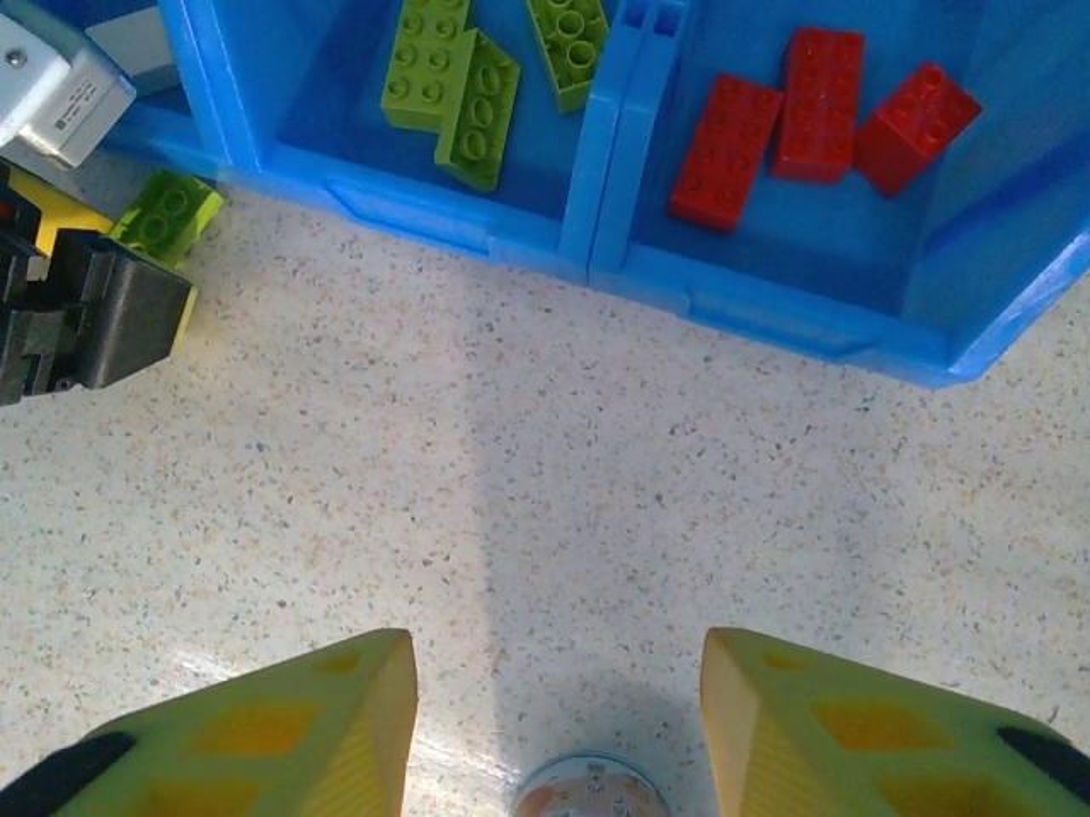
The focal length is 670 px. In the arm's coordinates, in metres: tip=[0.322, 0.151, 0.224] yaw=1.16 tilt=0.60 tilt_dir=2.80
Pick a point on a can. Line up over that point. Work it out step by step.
Can: at (590, 792)
Spot straight below the gripper: (576, 555)
Gap right in the picture ≈ 0.005 m
Gap up in the picture ≈ -0.088 m
Picture right, in the arm's axes = (cos(yaw), sin(yaw)) = (cos(1.16), sin(1.16)) = (0.399, 0.917)
Picture up, in the arm's axes = (-sin(yaw), cos(yaw)) = (-0.917, 0.399)
Move = gap right × picture right + gap up × picture up = 0.005 × (0.399, 0.917) + (-0.088) × (-0.917, 0.399) = (0.083, -0.031) m
Goal = tip + move = (0.322, 0.151) + (0.083, -0.031) = (0.405, 0.120) m
Length of the move = √(0.083² + (-0.031)²) = 0.089 m
Lined up before moving (within 0.02 m)? 0.089 ≥ 0.02, so no
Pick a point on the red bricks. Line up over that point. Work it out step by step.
Red bricks: at (809, 111)
Spot straight below the gripper: (576, 555)
Gap right in the picture ≈ 0.105 m
Gap up in the picture ≈ 0.193 m
Picture right, in the arm's axes = (cos(yaw), sin(yaw)) = (cos(1.16), sin(1.16)) = (0.399, 0.917)
Picture up, in the arm's axes = (-sin(yaw), cos(yaw)) = (-0.917, 0.399)
Move = gap right × picture right + gap up × picture up = 0.105 × (0.399, 0.917) + 0.193 × (-0.917, 0.399) = (-0.135, 0.173) m
Goal = tip + move = (0.322, 0.151) + (-0.135, 0.173) = (0.187, 0.324) m
Length of the move = √((-0.135)² + 0.173²) = 0.219 m
Lined up before moving (within 0.02 m)? 0.219 ≥ 0.02, so no
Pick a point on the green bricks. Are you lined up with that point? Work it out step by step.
Green bricks: at (460, 85)
Spot straight below the gripper: (576, 555)
Gap right in the picture ≈ -0.048 m
Gap up in the picture ≈ 0.206 m
Picture right, in the arm's axes = (cos(yaw), sin(yaw)) = (cos(1.16), sin(1.16)) = (0.399, 0.917)
Picture up, in the arm's axes = (-sin(yaw), cos(yaw)) = (-0.917, 0.399)
Move = gap right × picture right + gap up × picture up = -0.048 × (0.399, 0.917) + 0.206 × (-0.917, 0.399) = (-0.208, 0.038) m
Goal = tip + move = (0.322, 0.151) + (-0.208, 0.038) = (0.114, 0.189) m
Length of the move = √((-0.208)² + 0.038²) = 0.211 m
Lined up (within 0.02 m)? 0.211 ≥ 0.02, so no
